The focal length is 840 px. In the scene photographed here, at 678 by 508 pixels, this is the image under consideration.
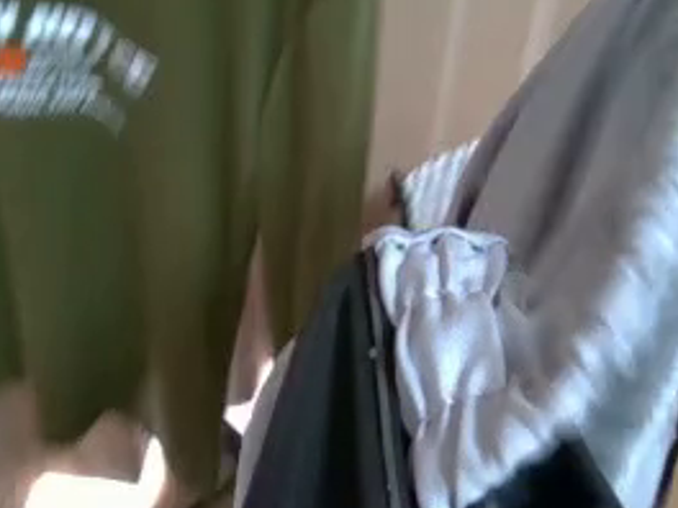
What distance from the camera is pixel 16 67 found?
0.523m

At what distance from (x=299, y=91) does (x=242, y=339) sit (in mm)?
248

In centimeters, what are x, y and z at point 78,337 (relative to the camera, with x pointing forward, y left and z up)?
(66.1, 20.7, -6.5)

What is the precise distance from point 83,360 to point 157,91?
266mm

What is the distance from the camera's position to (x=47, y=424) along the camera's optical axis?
714mm

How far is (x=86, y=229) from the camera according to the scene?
59.8 cm

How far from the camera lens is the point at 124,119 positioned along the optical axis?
1.767 feet

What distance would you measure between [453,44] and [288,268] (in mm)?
687

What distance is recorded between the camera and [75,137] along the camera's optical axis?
555mm

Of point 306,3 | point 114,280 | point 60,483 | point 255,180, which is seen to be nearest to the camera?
point 306,3

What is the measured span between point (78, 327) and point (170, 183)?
174mm

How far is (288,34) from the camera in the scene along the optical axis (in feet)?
1.562

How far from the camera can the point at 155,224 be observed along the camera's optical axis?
1.889 ft

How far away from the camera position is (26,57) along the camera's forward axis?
52.1 centimetres

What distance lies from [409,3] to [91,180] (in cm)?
60.1

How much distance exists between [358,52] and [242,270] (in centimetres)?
19.9

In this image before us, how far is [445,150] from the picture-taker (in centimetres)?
129.4

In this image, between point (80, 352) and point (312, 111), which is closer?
point (312, 111)

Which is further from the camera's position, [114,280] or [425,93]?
[425,93]

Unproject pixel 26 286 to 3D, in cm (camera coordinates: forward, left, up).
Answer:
(62.1, 23.1, -2.3)

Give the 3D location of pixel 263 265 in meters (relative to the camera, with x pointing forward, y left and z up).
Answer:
(0.601, 0.055, -0.008)

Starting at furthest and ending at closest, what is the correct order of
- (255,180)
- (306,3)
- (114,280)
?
(114,280)
(255,180)
(306,3)

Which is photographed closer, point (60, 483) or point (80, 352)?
point (80, 352)
